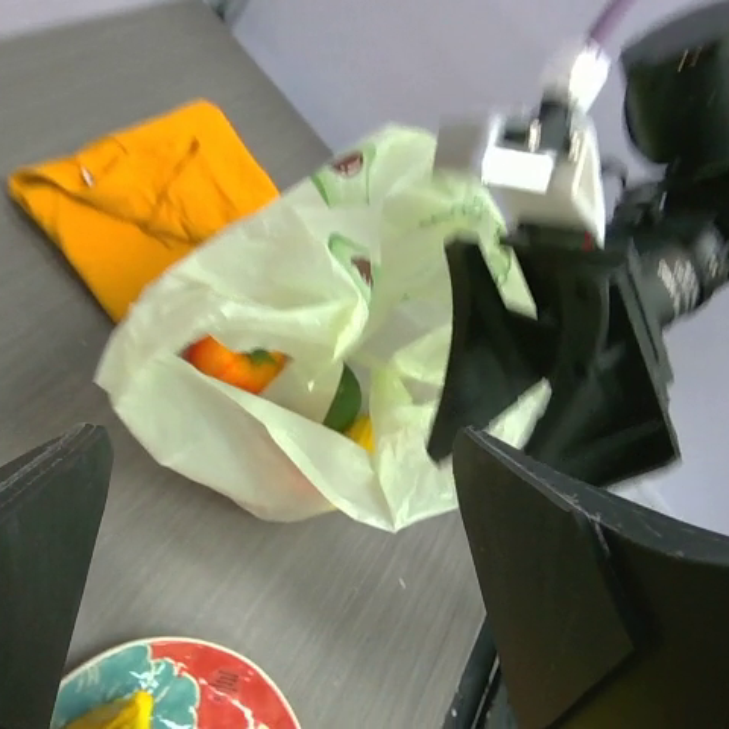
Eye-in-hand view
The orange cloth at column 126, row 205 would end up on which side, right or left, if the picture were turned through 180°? Right
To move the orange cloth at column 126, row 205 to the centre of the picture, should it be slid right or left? Right
